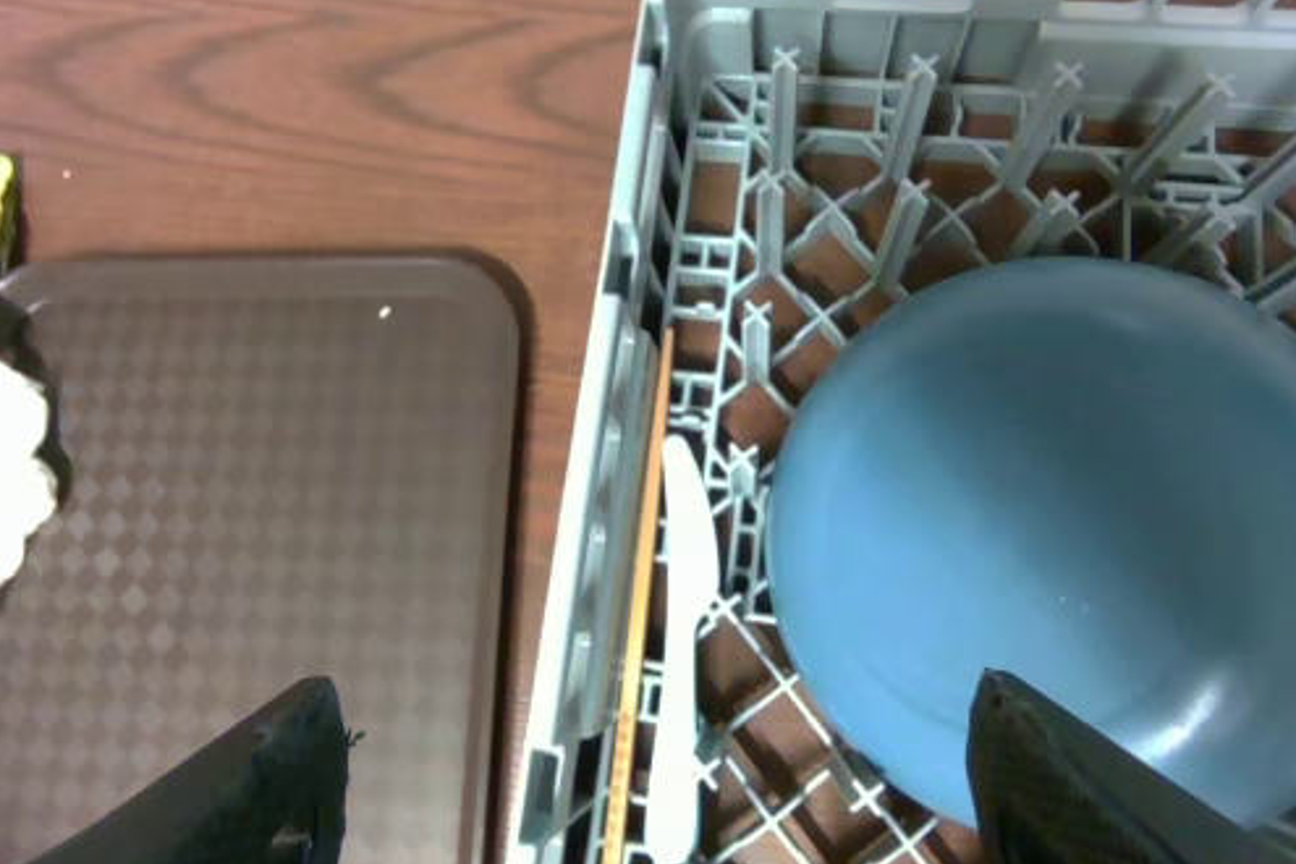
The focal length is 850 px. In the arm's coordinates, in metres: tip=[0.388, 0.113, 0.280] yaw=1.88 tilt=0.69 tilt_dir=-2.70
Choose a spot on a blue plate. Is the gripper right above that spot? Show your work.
Blue plate: pixel (1093, 506)
Going straight down, the gripper lands at: (737, 680)
Offset right in the picture ≈ 0.105 m
Offset up in the picture ≈ 0.052 m
Picture right, in the arm's axes = (cos(yaw), sin(yaw)) = (cos(1.88), sin(1.88)) = (-0.304, 0.953)
Picture up, in the arm's axes = (-sin(yaw), cos(yaw)) = (-0.953, -0.304)
Move = offset right × picture right + offset up × picture up = 0.105 × (-0.304, 0.953) + 0.052 × (-0.953, -0.304) = (-0.081, 0.084) m
Target = tip + move = (0.388, 0.113) + (-0.081, 0.084) = (0.307, 0.197) m
Length of the move = √((-0.081)² + 0.084²) = 0.117 m
Lined up (within 0.02 m)? 0.117 ≥ 0.02, so no
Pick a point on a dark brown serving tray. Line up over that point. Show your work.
Dark brown serving tray: pixel (265, 553)
Going straight down, the gripper lands at: (737, 680)
Offset right in the picture ≈ -0.221 m
Offset up in the picture ≈ 0.056 m
Picture right, in the arm's axes = (cos(yaw), sin(yaw)) = (cos(1.88), sin(1.88)) = (-0.304, 0.953)
Picture up, in the arm's axes = (-sin(yaw), cos(yaw)) = (-0.953, -0.304)
Move = offset right × picture right + offset up × picture up = -0.221 × (-0.304, 0.953) + 0.056 × (-0.953, -0.304) = (0.014, -0.228) m
Target = tip + move = (0.388, 0.113) + (0.014, -0.228) = (0.402, -0.115) m
Length of the move = √(0.014² + (-0.228)²) = 0.228 m
Lined up before the move (within 0.02 m)? 0.228 ≥ 0.02, so no
